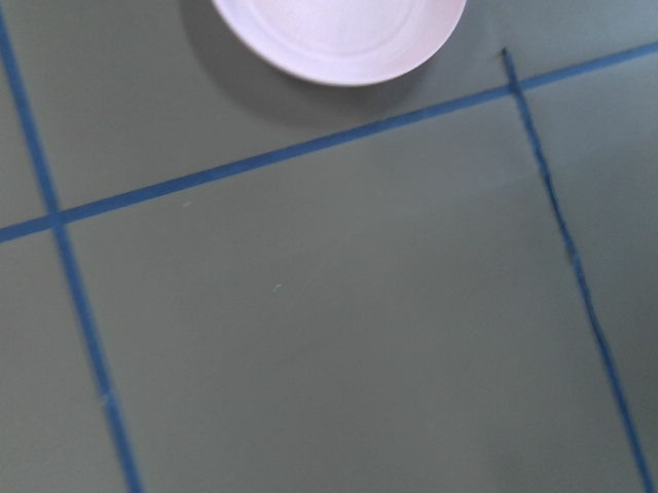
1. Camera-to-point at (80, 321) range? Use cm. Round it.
34 centimetres.
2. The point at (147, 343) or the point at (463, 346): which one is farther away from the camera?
The point at (463, 346).
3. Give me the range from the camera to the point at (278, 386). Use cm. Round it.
37 centimetres.
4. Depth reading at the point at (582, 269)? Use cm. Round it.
44 centimetres.
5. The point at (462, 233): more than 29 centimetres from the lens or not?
Yes.
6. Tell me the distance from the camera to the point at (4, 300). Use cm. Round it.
33 centimetres.
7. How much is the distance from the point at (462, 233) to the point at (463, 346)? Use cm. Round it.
10 centimetres.
